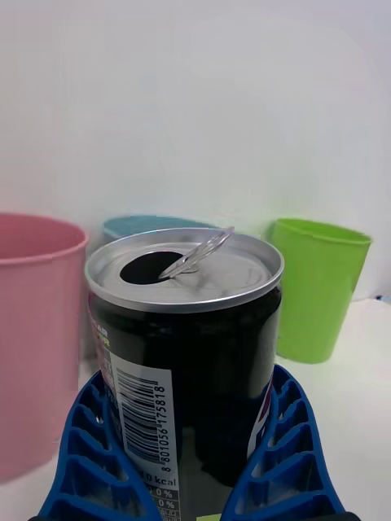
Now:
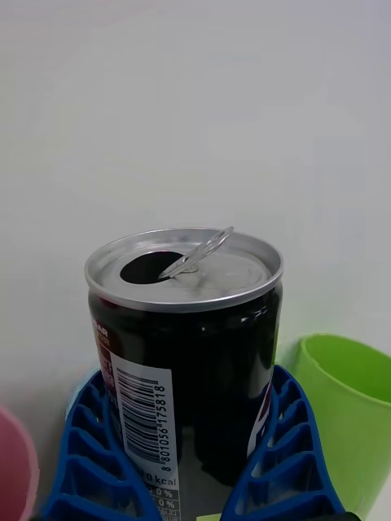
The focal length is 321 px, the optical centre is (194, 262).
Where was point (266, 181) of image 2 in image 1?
[231, 76]
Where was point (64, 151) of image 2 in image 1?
[82, 46]
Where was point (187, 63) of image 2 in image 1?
out of view
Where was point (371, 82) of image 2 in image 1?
out of view
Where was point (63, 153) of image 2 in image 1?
[82, 47]
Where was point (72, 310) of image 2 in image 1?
[97, 170]
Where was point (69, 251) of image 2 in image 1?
[91, 123]
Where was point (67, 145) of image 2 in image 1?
[84, 41]
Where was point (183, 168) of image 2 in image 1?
[166, 62]
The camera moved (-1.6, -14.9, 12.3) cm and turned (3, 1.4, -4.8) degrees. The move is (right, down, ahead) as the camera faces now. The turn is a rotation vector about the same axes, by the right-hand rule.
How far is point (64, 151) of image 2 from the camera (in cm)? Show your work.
Same point in image 1: (82, 46)
Lens distortion: small
Without the rotation = (82, 46) rotated by (-3, -1.4, 4.8) degrees = (94, 59)
Parallax in y = 59 - 151 = -92 px
Pixels from centre = 59 - 262 = -203 px
Depth = (focal length * move down - pixels from centre * move ahead) / parallax = (321 * (-14.9) - (-203) * 12.3) / (-92) = (-4782.9 - (-2496.9)) / (-92) = -2286 / (-92) = 24.8 cm
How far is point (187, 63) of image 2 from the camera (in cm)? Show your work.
Same point in image 1: out of view, so can't triangulate
Depth by eye: about 26.4 cm
